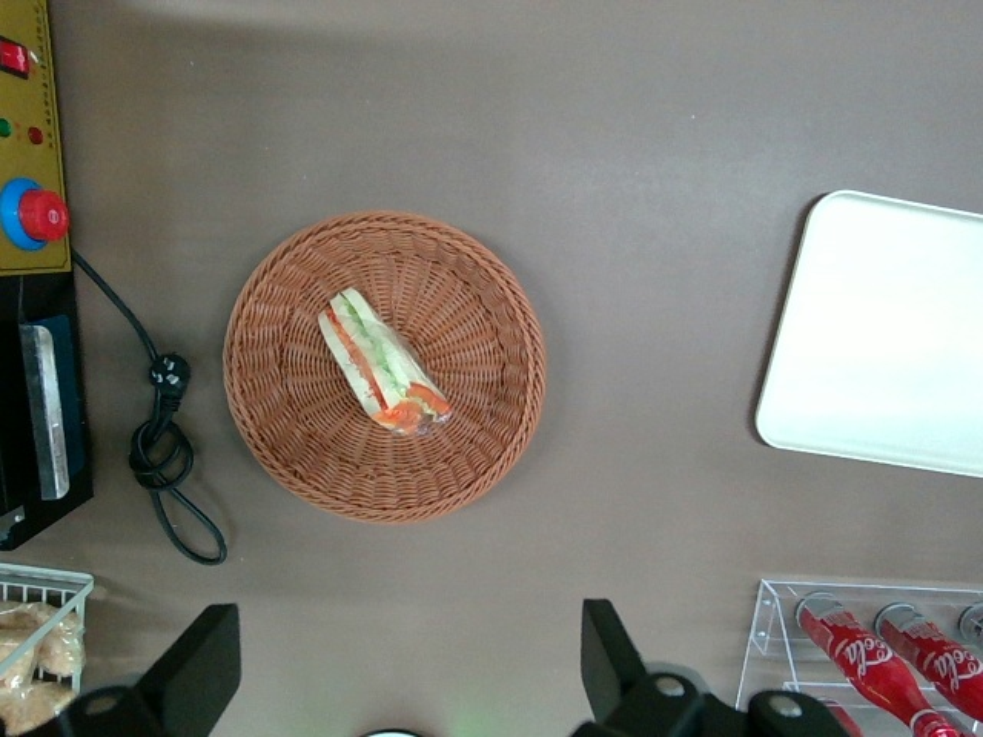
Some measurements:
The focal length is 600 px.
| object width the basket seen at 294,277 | 29 cm |
